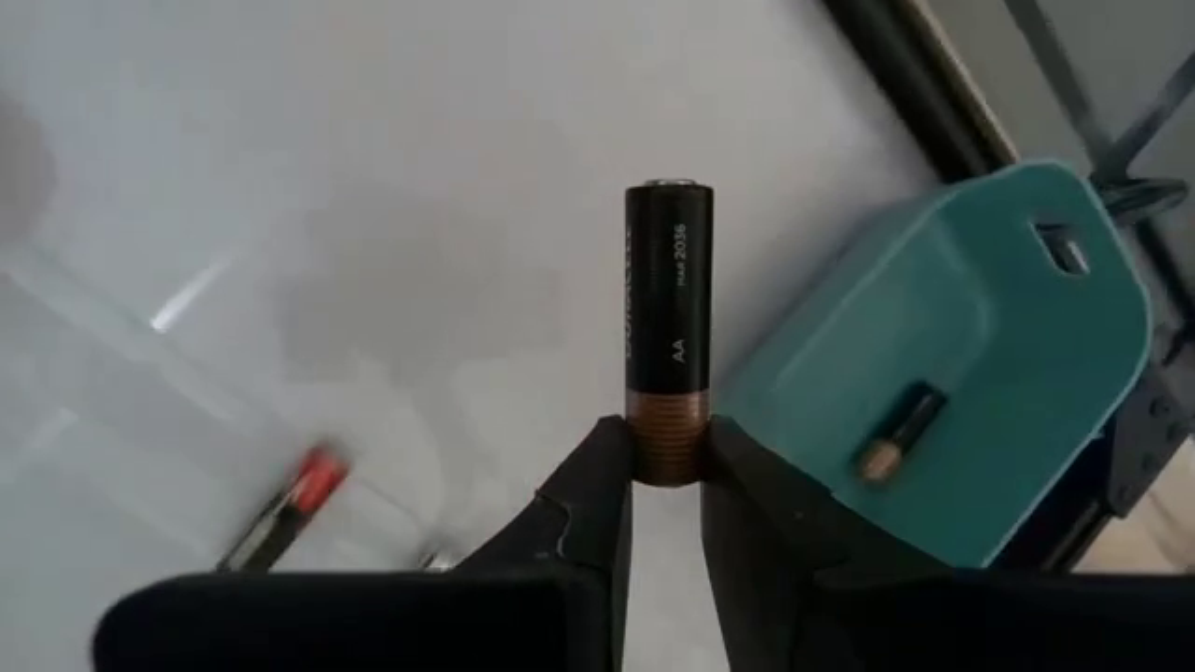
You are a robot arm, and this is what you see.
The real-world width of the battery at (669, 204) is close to 1.4 cm.
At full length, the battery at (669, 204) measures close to 5.1 cm.
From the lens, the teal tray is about 27.5 cm away.
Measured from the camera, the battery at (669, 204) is 9.9 cm away.
